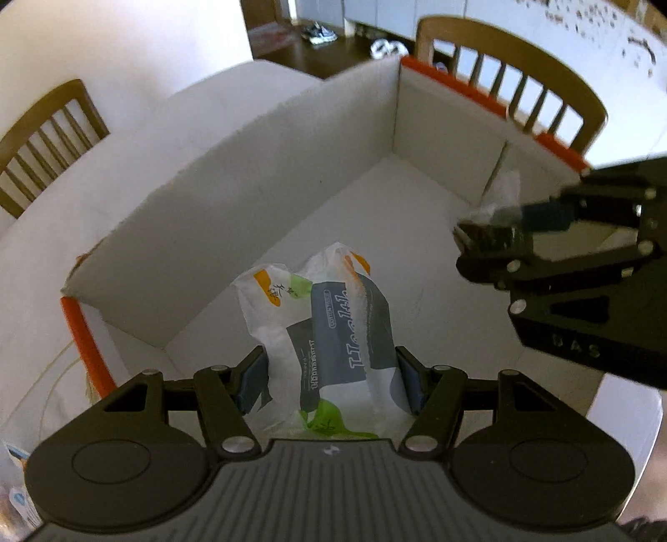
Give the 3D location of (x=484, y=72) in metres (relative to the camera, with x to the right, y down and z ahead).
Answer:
(0.872, -1.163, 1.331)

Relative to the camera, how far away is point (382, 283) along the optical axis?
0.225 metres

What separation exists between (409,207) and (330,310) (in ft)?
0.545

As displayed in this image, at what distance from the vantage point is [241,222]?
0.198m

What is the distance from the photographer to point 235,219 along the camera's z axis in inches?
7.54

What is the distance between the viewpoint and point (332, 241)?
24.2 cm

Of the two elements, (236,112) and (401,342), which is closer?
(401,342)

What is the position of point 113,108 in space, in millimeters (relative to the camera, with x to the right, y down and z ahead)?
(-729, -568, 748)

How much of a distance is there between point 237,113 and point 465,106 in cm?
27.0

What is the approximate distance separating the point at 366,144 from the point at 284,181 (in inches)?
3.43

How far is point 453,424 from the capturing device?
0.065 m

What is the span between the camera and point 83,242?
0.869 feet

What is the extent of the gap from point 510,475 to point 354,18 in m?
2.582

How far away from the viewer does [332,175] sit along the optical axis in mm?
240

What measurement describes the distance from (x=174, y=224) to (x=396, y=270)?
0.155 meters

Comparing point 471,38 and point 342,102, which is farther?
point 471,38

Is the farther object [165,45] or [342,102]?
[165,45]

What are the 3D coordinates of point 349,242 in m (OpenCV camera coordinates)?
(0.015, -0.027, 0.241)

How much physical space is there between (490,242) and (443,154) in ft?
0.387

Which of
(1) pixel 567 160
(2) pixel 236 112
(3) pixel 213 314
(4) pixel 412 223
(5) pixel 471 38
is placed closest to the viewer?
(1) pixel 567 160

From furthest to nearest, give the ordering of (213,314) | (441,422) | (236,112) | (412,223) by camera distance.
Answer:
1. (236,112)
2. (412,223)
3. (213,314)
4. (441,422)

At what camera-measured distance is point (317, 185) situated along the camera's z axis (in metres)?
0.236

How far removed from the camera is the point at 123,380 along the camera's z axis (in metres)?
0.114
